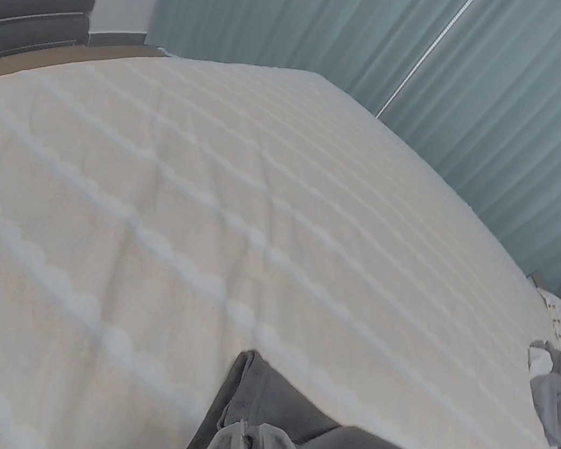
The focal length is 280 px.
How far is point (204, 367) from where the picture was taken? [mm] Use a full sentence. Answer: In camera coordinates, point (204, 367) has a depth of 158mm.
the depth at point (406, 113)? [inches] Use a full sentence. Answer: Along the camera's viewing axis, point (406, 113) is 55.4in out.
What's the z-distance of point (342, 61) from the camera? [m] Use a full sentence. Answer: Along the camera's viewing axis, point (342, 61) is 1.449m out.
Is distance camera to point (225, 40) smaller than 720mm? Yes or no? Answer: No
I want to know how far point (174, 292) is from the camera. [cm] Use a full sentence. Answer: The camera is separated from point (174, 292) by 18.4cm.
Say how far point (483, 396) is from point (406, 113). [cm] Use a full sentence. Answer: The segment joining point (483, 396) and point (406, 113) has a length of 142.4cm.
